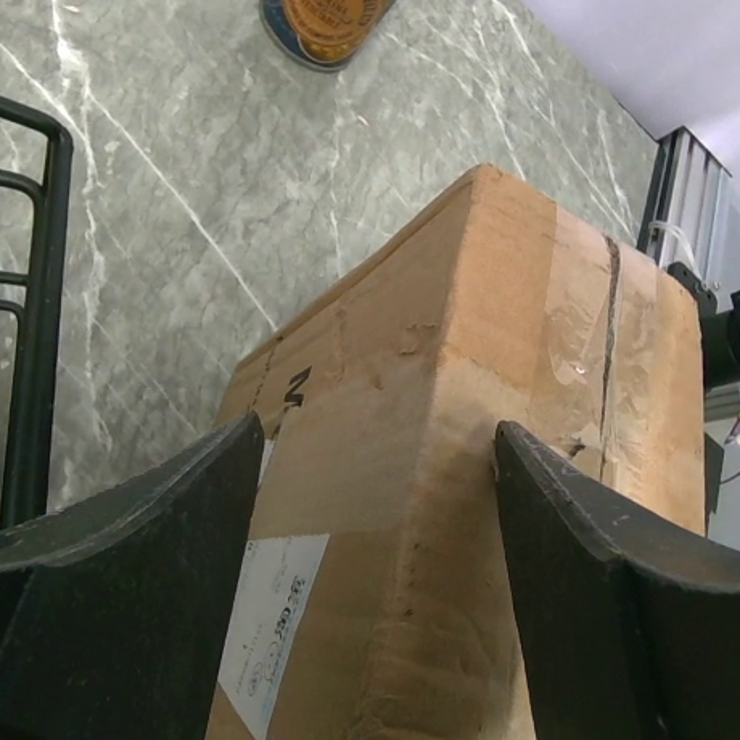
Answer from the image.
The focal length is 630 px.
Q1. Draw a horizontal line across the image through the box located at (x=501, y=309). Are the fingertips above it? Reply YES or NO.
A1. NO.

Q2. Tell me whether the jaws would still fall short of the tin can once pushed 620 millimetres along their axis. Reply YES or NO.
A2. NO.

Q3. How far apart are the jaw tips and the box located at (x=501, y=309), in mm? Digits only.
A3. 47

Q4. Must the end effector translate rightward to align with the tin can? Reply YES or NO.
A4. NO.

